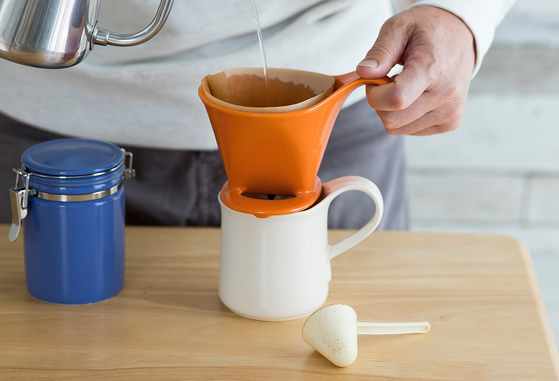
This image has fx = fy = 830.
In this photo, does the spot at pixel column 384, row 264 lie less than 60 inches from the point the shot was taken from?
Yep.

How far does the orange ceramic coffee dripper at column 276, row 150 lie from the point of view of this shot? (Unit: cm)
Approximately 61.6 centimetres.

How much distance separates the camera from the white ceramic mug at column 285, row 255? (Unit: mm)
638 millimetres.

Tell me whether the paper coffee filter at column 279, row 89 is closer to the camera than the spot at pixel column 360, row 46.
Yep.

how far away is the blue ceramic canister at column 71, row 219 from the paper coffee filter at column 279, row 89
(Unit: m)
Around 0.191 metres, point to point.

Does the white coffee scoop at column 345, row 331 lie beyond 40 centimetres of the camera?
Yep.

